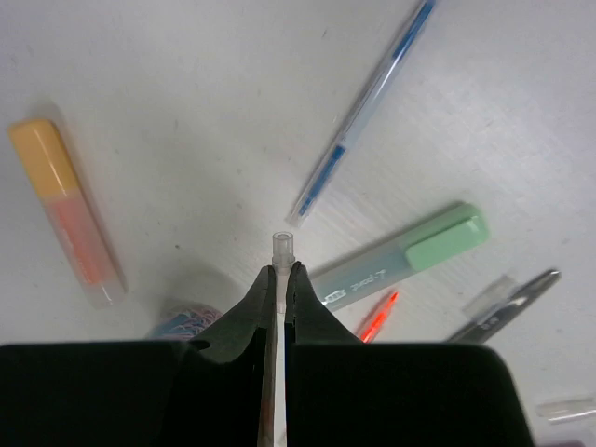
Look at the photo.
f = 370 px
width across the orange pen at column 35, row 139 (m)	0.023
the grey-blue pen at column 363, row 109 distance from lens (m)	0.192
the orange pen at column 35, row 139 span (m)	0.116
